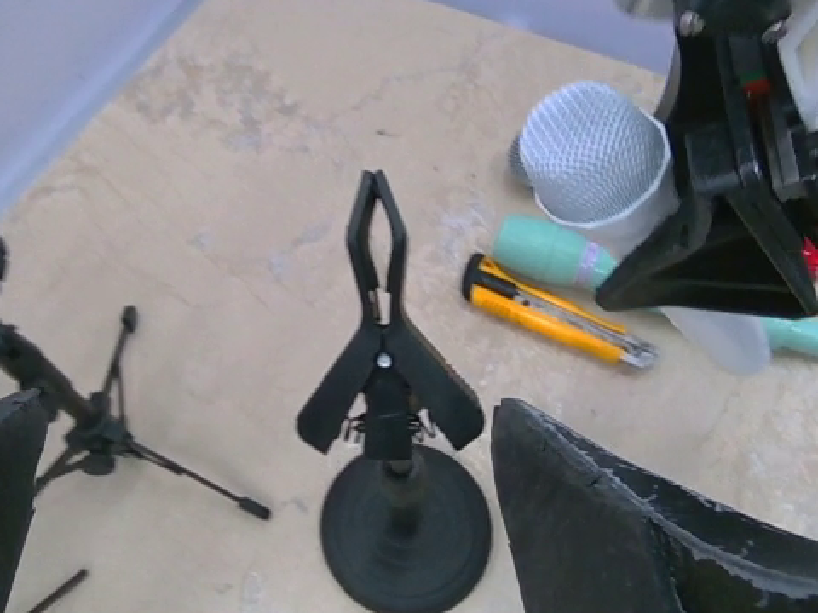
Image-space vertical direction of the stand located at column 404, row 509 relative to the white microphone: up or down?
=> Down
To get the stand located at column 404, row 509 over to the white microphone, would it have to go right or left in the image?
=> Right
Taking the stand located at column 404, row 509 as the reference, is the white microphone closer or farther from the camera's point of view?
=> Closer
